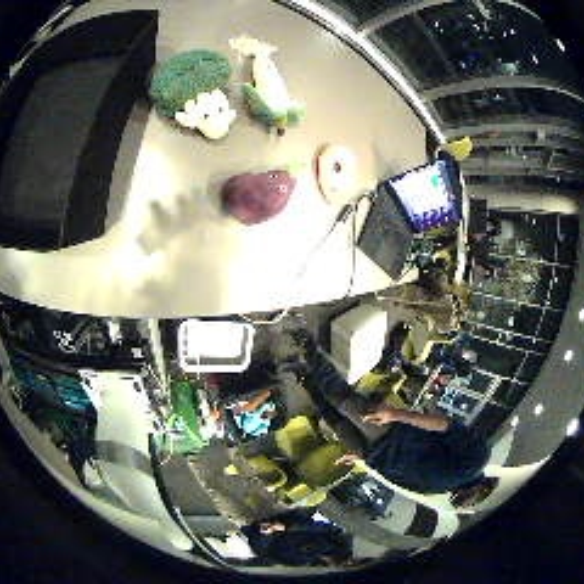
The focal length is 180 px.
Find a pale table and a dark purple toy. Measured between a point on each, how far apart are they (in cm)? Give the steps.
Pale table: at (183, 261), depth ≈ 30.4 cm
Dark purple toy: at (256, 195), depth ≈ 28.3 cm
Offset across the image ≈ 18.0 cm
Depth offset = 30.4 - 28.3 = 2.1 cm
Total distance = sqrt(offset across the image^2 + depth offset^2) = sqrt(18.0^2 + 2.1^2) = 18.1 cm
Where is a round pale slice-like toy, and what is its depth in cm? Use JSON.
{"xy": [334, 171], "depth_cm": 44.5}
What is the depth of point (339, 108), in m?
0.464
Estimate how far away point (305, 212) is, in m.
0.439
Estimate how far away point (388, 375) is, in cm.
191.7
